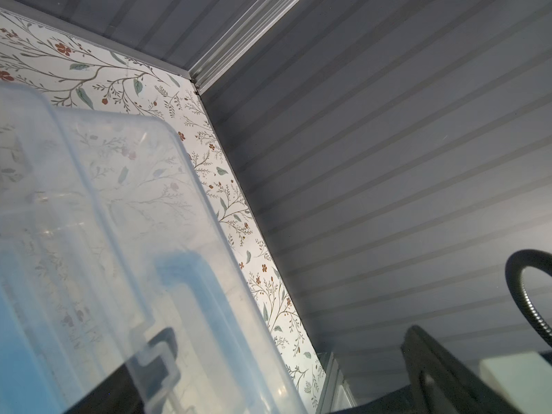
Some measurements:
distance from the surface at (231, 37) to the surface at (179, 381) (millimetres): 581
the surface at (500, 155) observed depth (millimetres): 370
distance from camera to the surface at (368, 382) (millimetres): 557
